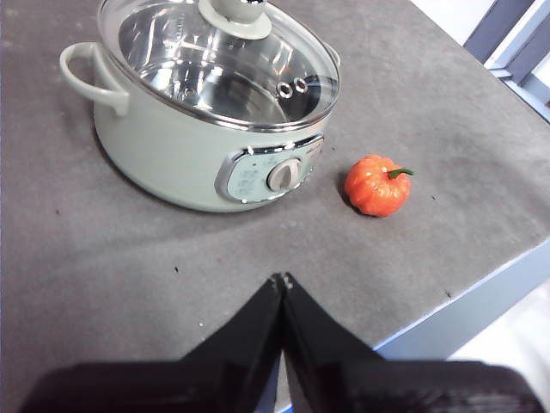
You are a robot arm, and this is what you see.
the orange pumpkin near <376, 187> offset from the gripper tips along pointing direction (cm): 33.8
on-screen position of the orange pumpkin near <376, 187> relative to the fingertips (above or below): above
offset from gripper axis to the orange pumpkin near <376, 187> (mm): 116 right and 72 down
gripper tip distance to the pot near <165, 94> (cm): 23.3
